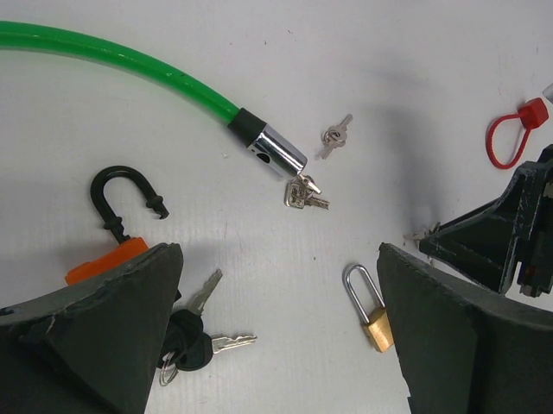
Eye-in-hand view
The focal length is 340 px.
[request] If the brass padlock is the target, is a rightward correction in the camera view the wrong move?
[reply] No
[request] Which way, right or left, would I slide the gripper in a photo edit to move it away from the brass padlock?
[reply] Left
